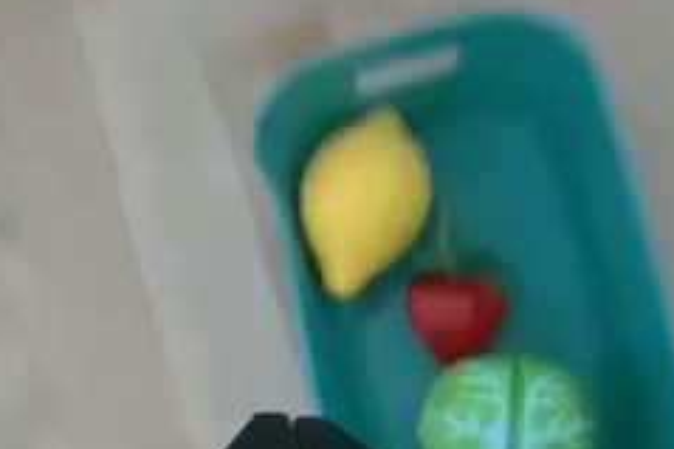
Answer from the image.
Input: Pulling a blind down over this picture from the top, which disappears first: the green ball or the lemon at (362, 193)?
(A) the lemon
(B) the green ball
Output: A
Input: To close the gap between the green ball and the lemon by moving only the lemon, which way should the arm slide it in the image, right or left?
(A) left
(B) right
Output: B
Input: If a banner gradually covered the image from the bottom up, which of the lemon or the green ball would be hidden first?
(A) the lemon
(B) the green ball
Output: B
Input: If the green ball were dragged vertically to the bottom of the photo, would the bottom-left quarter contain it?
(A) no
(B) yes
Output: A
